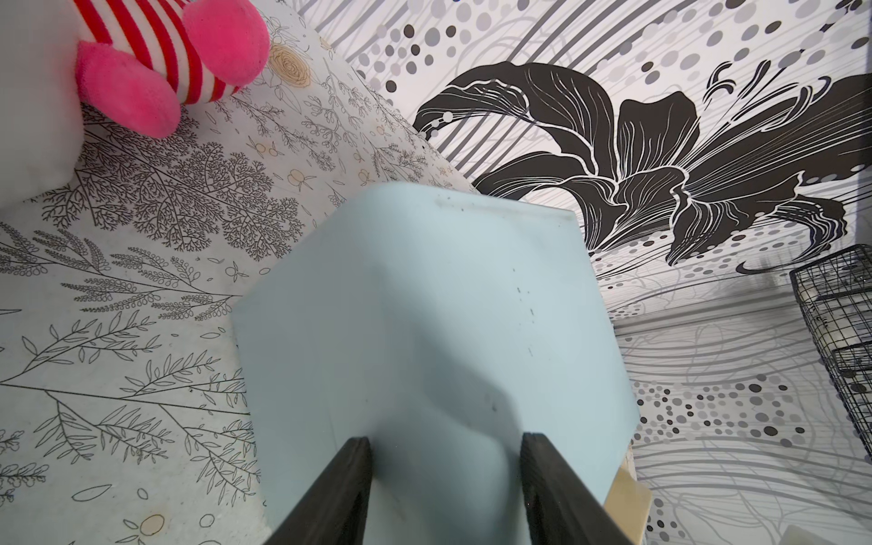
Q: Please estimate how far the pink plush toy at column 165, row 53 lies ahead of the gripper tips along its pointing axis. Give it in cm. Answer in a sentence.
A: Depth-wise, along the approach, the pink plush toy at column 165, row 53 lies in front of the fingers by 12.5 centimeters.
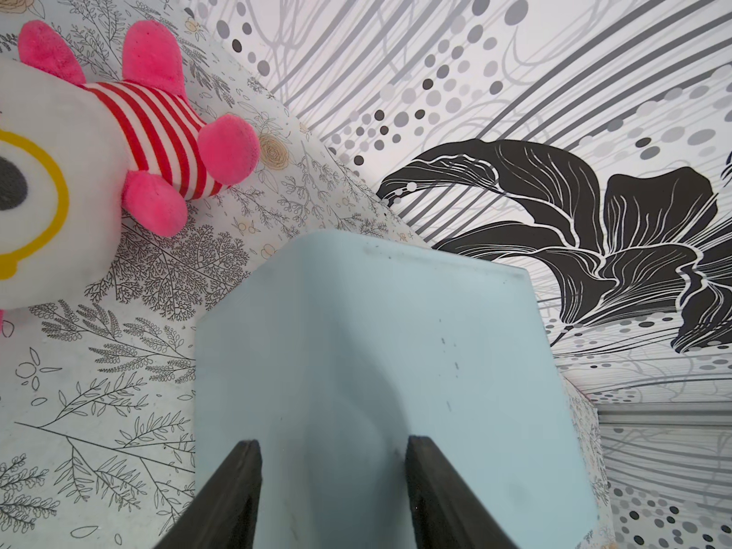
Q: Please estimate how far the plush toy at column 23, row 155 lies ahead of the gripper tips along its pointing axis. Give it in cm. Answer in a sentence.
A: Depth-wise, along the approach, the plush toy at column 23, row 155 lies in front of the fingers by 8.0 centimeters.
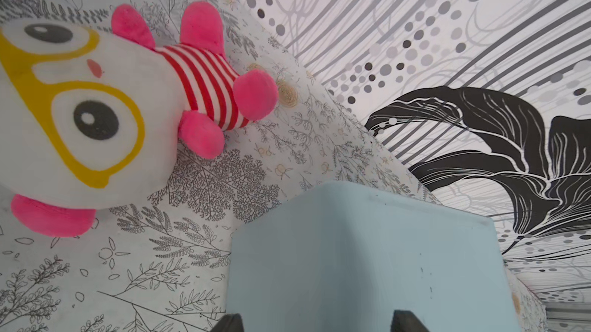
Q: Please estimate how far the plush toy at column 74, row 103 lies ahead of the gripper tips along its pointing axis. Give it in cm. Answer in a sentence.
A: Depth-wise, along the approach, the plush toy at column 74, row 103 lies in front of the fingers by 8.4 centimeters.
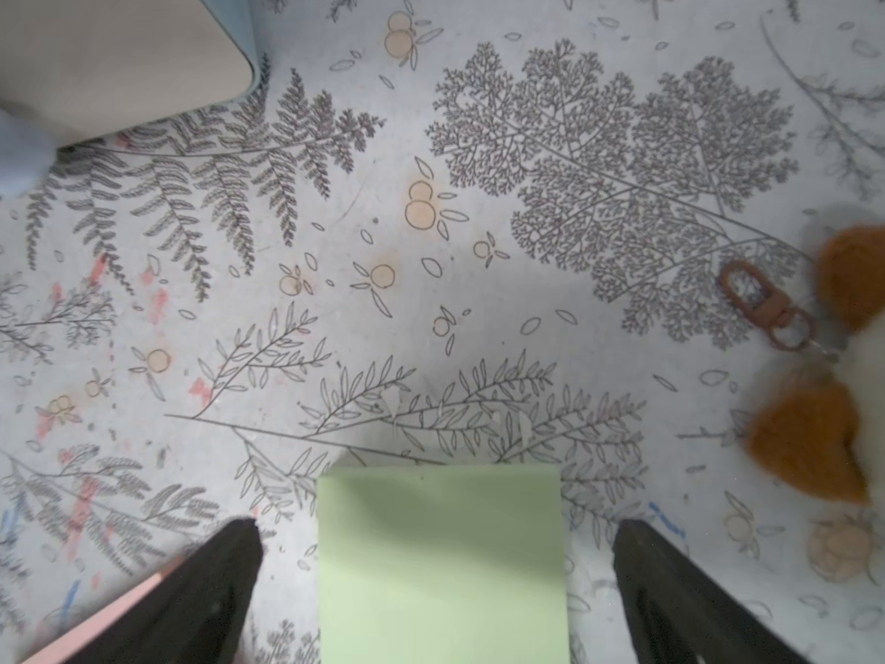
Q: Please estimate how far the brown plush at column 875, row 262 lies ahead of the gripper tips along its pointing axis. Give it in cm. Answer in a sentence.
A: Depth-wise, along the approach, the brown plush at column 875, row 262 lies in front of the fingers by 4.0 centimeters.
